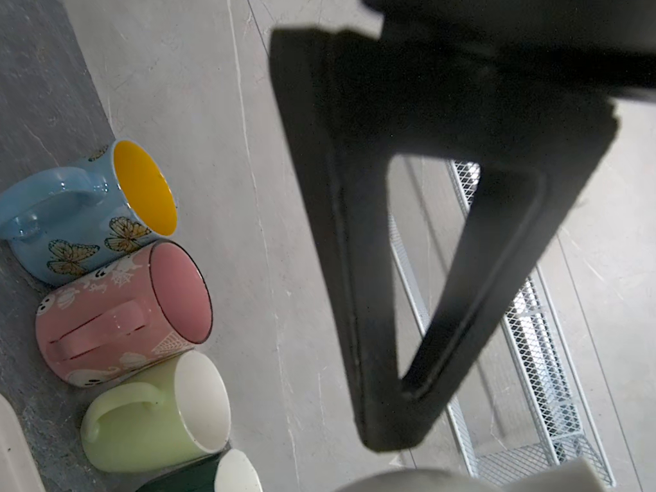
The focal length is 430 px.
Can you tell whether the pink mug is broader than 6 inches? Reply YES or NO.
Answer:
NO
Give the 3D distance separating the handle at x=11, y=216 and the pink mug at x=132, y=313. Report lengths in inches. Tell me briefly.
Answer:
Estimated: 4.1 inches.
